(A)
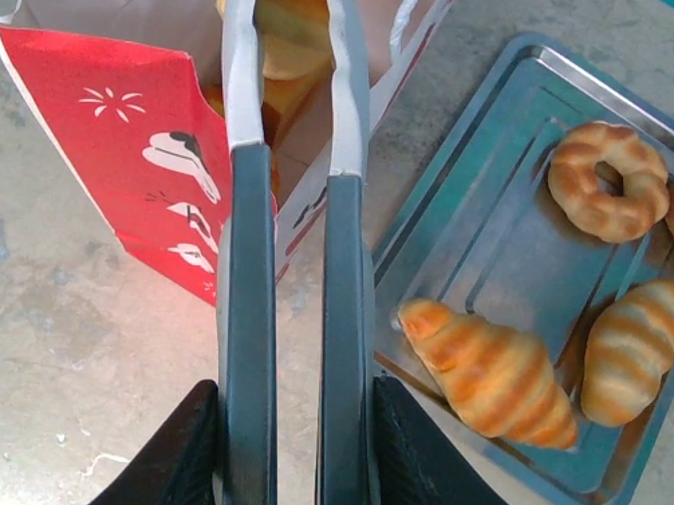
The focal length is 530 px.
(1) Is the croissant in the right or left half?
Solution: right
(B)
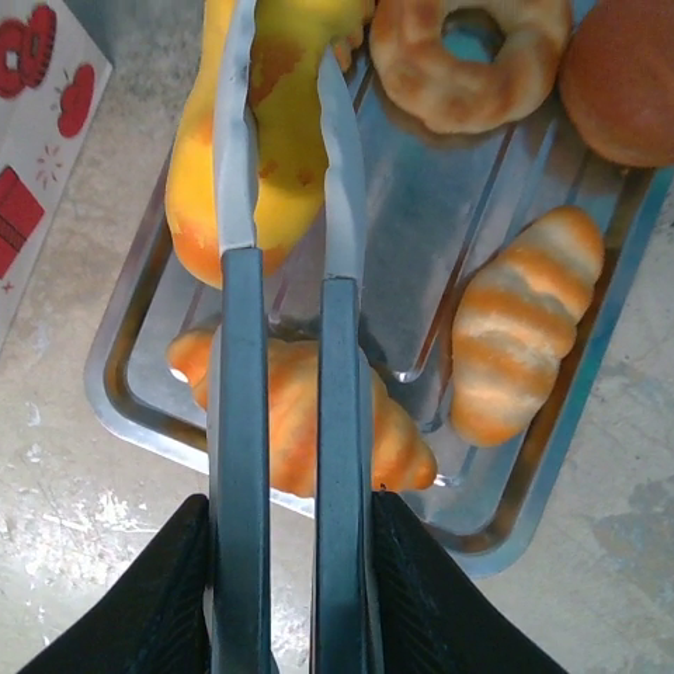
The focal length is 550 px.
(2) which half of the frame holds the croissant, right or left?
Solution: right
